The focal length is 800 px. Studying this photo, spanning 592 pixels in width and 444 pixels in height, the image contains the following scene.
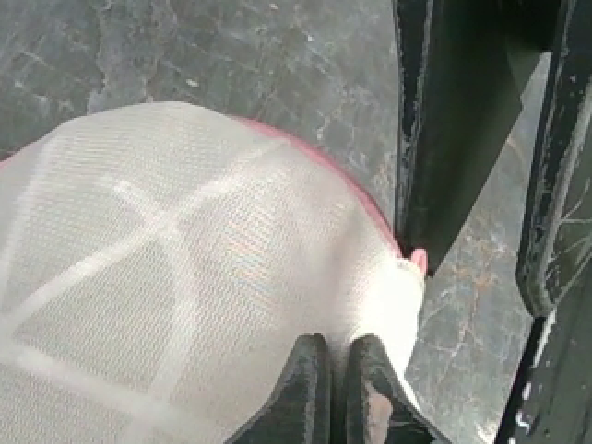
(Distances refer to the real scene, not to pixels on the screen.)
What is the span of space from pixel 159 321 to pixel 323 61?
0.921ft

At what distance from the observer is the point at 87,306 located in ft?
0.543

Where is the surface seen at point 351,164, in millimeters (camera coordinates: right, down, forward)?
(28, -29, 403)

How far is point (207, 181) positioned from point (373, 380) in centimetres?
8.1

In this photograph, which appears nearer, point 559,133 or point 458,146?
point 559,133

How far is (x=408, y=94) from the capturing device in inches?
6.59

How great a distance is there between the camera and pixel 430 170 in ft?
0.566

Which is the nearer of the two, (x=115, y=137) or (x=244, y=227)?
(x=244, y=227)

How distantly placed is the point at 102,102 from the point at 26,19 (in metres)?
0.044

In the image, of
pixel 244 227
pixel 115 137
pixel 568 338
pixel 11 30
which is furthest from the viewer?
pixel 568 338

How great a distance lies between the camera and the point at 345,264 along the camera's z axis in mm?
168

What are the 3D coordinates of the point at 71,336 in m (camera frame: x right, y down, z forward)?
(-0.045, 0.023, 0.162)

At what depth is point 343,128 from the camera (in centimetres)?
41.1

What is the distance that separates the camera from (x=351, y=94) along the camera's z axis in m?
0.421

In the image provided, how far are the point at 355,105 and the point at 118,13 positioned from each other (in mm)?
128

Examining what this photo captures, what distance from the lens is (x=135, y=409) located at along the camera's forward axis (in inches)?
5.96

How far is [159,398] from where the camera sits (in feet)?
0.498

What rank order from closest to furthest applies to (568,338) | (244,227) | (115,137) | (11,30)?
(244,227) → (115,137) → (11,30) → (568,338)

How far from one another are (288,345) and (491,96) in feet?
0.259

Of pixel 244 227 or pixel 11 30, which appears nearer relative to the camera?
pixel 244 227

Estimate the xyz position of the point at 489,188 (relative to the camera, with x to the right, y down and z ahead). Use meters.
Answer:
(0.112, -0.019, 0.456)

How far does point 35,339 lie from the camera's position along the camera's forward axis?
164 millimetres
